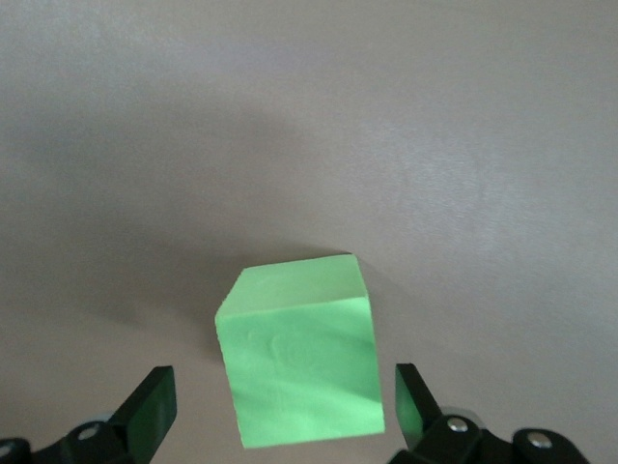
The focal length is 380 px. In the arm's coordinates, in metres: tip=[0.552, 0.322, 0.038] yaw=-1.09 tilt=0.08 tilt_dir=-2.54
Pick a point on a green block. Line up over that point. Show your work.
Green block: pixel (294, 328)
Where the gripper would land: (286, 369)
Offset right in the image: about 0.005 m
Offset up in the image: about 0.030 m
Image right, in the arm's axes = (cos(yaw), sin(yaw)) = (cos(-1.09), sin(-1.09)) = (0.462, -0.887)
Image up, in the arm's axes = (-sin(yaw), cos(yaw)) = (0.887, 0.462)
Move = offset right * image right + offset up * image up = 0.005 * (0.462, -0.887) + 0.030 * (0.887, 0.462) = (0.029, 0.009) m
New position = tip + move = (0.552, 0.322) + (0.029, 0.009) = (0.581, 0.331) m
Length of the move = sqrt(0.029^2 + 0.009^2) = 0.030 m
Lined up before moving (within 0.02 m)? 0.030 >= 0.02, so no
